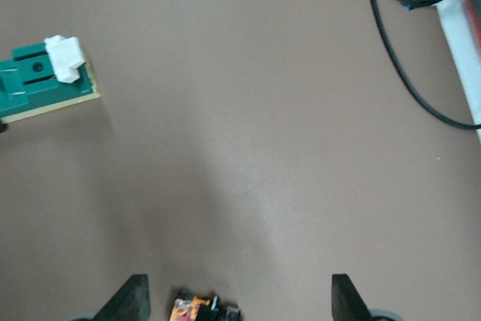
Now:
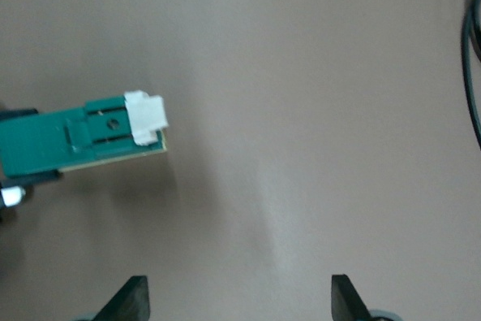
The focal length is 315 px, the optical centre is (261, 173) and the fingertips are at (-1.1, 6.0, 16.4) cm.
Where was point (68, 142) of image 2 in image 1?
[3, 89]
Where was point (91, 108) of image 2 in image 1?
[17, 55]
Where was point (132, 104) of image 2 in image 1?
[52, 47]
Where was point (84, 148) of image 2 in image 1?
[18, 93]
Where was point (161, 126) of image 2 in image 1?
[78, 62]
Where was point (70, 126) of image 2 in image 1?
[4, 76]
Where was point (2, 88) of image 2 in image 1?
out of view
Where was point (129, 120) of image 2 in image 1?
[50, 61]
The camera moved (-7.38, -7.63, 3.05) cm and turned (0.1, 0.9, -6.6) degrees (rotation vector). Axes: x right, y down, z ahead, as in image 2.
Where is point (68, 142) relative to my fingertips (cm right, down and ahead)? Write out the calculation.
Same point in image 1: (3, 89)
Lens distortion: small
Without the rotation = (3, 89) rotated by (-0.1, -0.9, 6.6) degrees = (6, 59)
Shift in y = 59 - 142 = -83 px
Pixels from centre = 59 - 173 = -114 px
Depth = (focal length · move down - pixels from centre · move ahead) / shift = (315 · (-7.63) - (-114) · 3.05) / (-83) = (-2403.45 - (-347.7)) / (-83) = -2055.75 / (-83) = 24.8 cm
Right of the camera ≈ -15.4 cm
Down from the camera ≈ -2.5 cm
Offset = (right, down, depth) - fingertips = (-15.4, -2.5, 24.8) - (-1.1, 6.0, 16.4) = (-14.3, -8.5, 8.4) cm
Is that point where the fingertips would close? no
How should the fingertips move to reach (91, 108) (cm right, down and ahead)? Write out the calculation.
Same point in image 1: (17, 55)
Lens distortion: small
Without the rotation = (17, 55) rotated by (-0.1, -0.9, 6.6) degrees = (25, 26)
Shift in y = 26 - 108 = -82 px
Pixels from centre = 26 - 173 = -147 px
Depth = (focal length · move down - pixels from centre · move ahead) / shift = (315 · (-7.63) - (-147) · 3.05) / (-82) = (-2403.45 - (-448.35)) / (-82) = -1955.1 / (-82) = 23.8 cm
Right of the camera ≈ -13.0 cm
Down from the camera ≈ -5.0 cm
Offset = (right, down, depth) - fingertips = (-13.0, -5.0, 23.8) - (-1.1, 6.0, 16.4) = (-11.9, -11.0, 7.4) cm
Is that point where the fingertips would close? no
